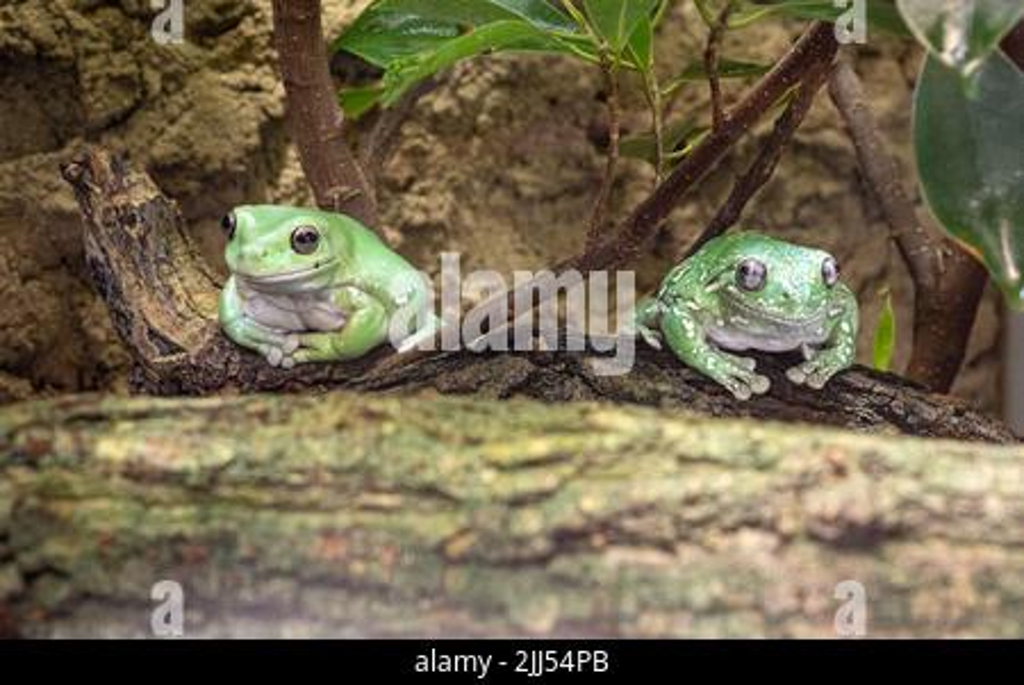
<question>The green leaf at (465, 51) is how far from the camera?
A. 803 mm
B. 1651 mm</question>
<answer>A</answer>
